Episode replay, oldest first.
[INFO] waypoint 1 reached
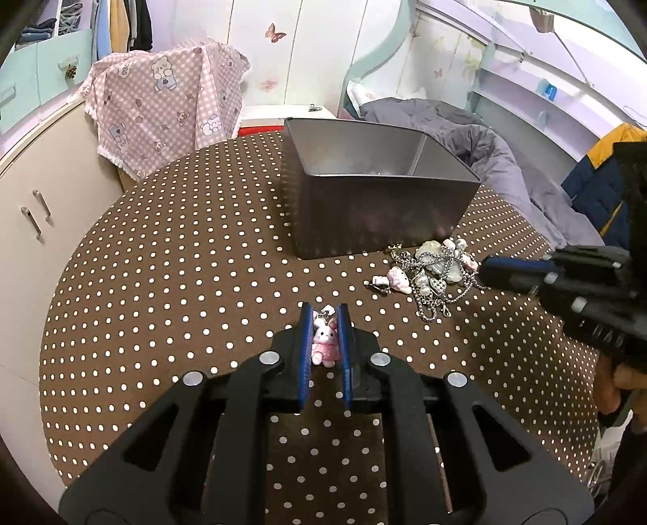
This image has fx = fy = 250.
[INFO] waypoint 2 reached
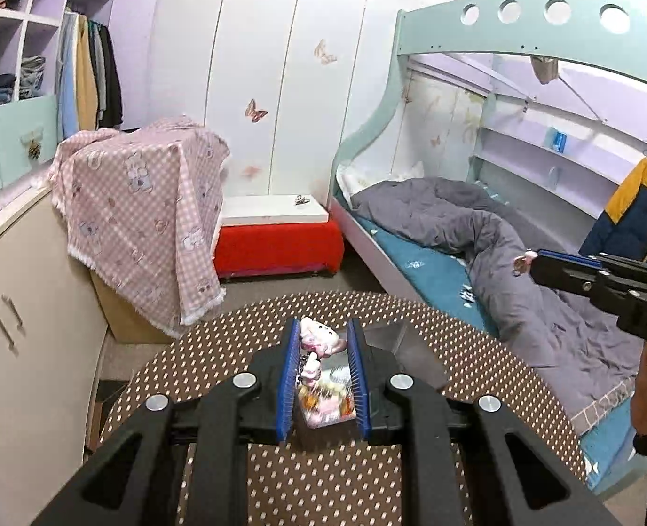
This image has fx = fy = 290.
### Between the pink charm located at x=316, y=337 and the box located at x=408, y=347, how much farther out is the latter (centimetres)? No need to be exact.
18 cm

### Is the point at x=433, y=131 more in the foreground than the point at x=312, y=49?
No

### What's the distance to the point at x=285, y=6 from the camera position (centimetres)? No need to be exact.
107 cm

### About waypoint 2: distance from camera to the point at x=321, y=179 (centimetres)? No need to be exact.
171 cm

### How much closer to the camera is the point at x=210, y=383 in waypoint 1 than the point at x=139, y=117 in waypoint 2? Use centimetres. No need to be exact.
103 cm

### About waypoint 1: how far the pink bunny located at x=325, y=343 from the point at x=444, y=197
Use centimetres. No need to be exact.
13 cm

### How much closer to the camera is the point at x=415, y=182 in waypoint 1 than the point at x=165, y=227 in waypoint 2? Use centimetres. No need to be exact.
68 cm

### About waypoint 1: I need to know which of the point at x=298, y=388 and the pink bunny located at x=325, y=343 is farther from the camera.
The pink bunny located at x=325, y=343

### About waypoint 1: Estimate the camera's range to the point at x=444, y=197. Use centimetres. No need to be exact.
16 cm

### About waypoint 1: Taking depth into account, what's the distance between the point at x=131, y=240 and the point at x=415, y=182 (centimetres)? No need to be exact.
21 cm

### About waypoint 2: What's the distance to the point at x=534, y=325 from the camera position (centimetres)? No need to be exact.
64 cm

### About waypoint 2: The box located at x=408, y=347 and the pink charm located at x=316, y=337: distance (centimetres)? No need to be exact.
22 cm

